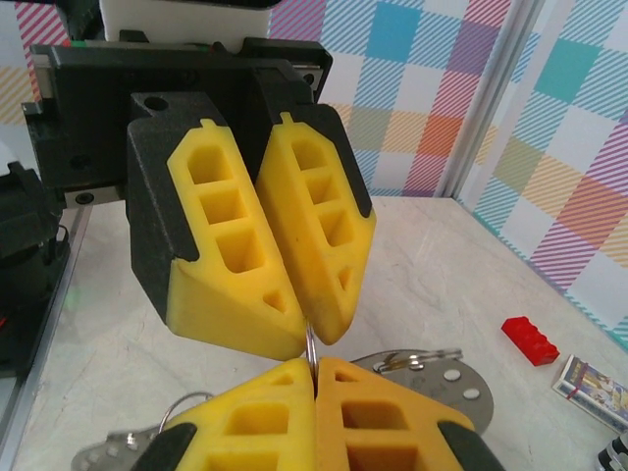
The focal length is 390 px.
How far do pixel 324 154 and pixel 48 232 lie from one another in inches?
13.87

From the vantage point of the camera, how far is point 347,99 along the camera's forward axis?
0.72m

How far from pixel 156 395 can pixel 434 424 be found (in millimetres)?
356

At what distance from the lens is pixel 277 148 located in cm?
11.7

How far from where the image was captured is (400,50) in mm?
696

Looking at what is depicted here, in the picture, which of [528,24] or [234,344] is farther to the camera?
[528,24]

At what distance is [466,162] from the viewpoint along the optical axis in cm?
85.7

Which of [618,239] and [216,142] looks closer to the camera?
[216,142]

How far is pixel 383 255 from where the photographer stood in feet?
2.03

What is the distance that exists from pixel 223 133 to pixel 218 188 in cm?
1.7

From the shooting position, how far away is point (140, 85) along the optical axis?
112 mm

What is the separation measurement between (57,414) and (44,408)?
0.52 inches

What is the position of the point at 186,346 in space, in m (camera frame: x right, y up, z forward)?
(-0.130, -0.116, 0.407)

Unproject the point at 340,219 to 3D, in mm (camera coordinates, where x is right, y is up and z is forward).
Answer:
(10, 5, 117)

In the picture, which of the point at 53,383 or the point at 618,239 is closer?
the point at 53,383

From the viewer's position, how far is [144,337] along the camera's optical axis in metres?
0.41

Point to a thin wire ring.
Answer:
(310, 345)

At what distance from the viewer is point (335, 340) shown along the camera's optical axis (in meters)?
0.11
